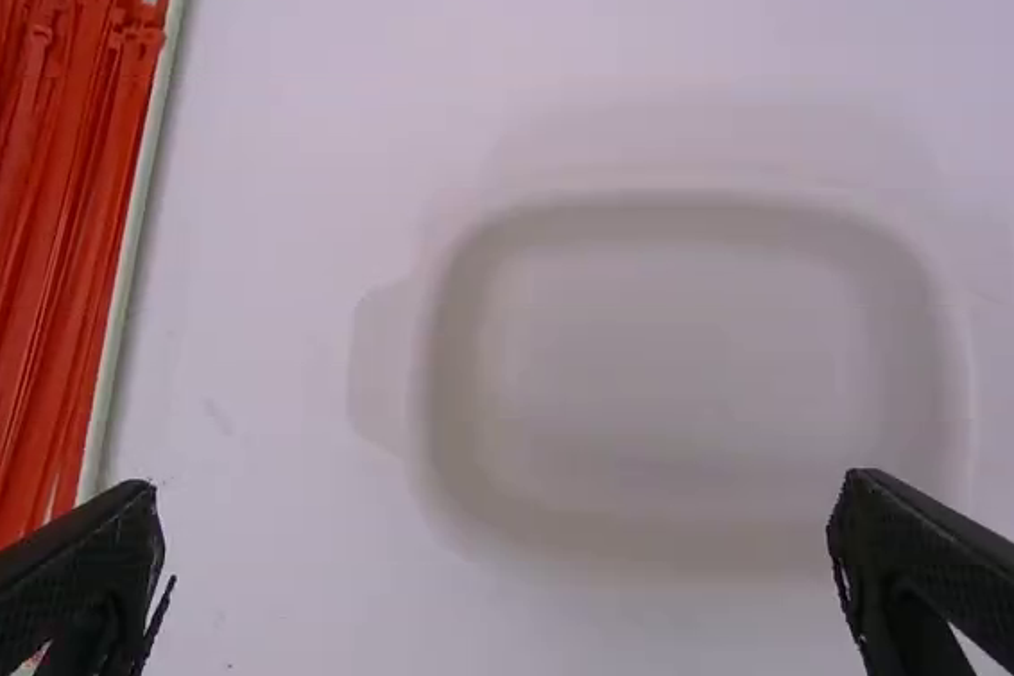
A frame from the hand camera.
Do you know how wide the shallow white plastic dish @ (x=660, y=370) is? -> 19.6 centimetres, roughly.
